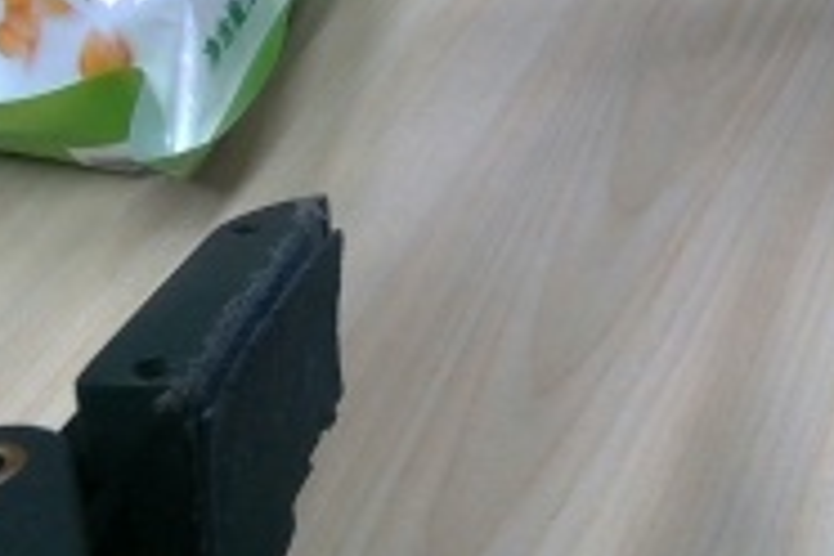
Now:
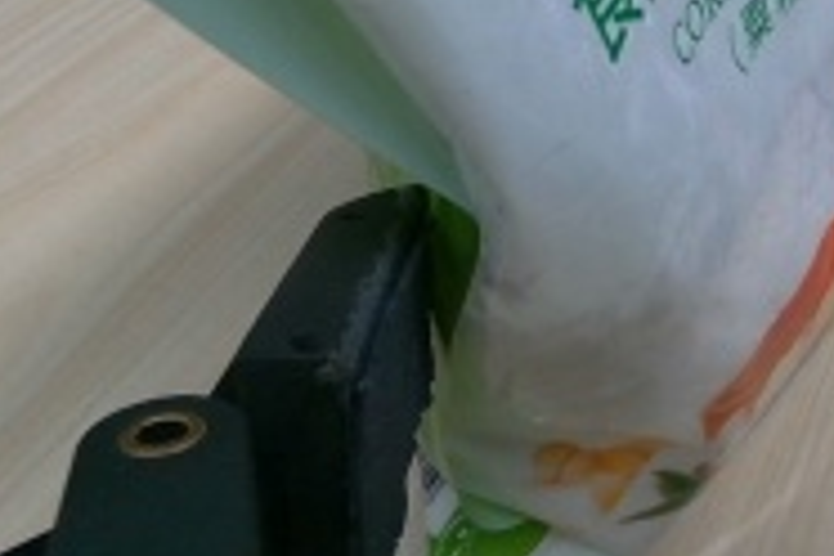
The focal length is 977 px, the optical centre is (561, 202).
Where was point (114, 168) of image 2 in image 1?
out of view
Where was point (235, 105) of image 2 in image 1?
out of view
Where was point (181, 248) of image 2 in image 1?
out of view
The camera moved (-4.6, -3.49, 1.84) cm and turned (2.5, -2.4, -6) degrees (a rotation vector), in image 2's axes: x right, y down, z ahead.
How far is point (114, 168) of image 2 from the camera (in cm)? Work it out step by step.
Same point in image 1: out of view, so can't triangulate
Estimated depth ≈ 22.7 cm
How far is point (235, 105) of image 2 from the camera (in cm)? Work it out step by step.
Same point in image 1: out of view, so can't triangulate
Estimated depth ≈ 24.2 cm
